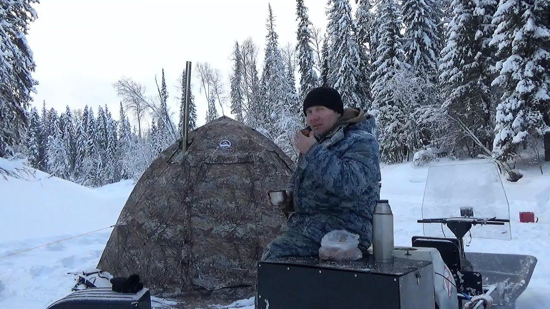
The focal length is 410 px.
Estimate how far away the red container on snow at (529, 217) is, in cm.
398.0
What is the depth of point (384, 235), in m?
2.289
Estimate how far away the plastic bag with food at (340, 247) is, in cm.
237.3
